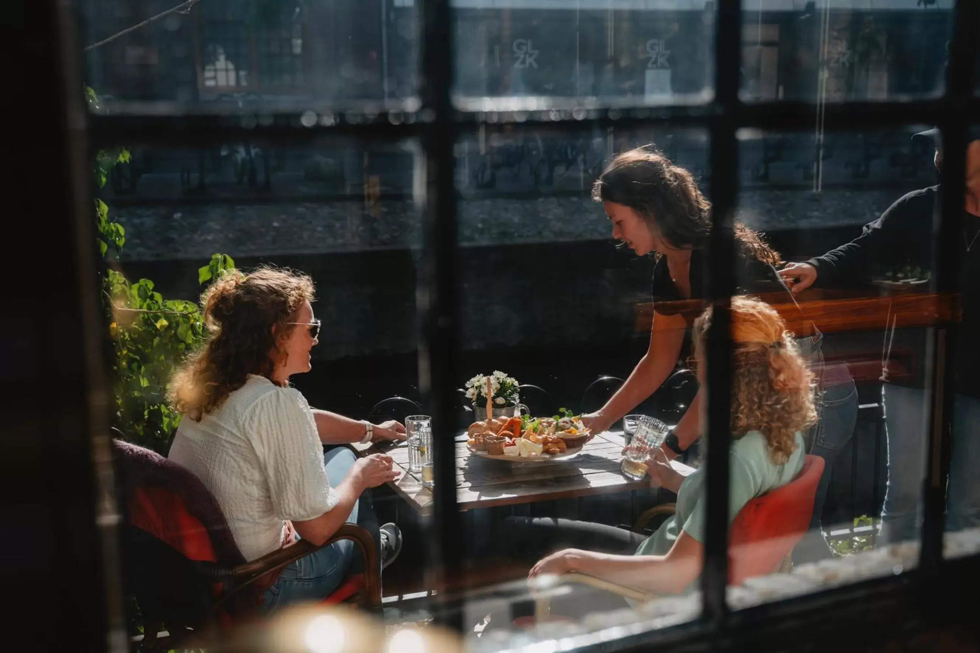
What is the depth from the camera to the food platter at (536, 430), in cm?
281.1
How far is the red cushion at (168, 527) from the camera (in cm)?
200.2
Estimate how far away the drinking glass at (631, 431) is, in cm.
289.1
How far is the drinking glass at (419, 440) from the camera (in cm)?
282.2
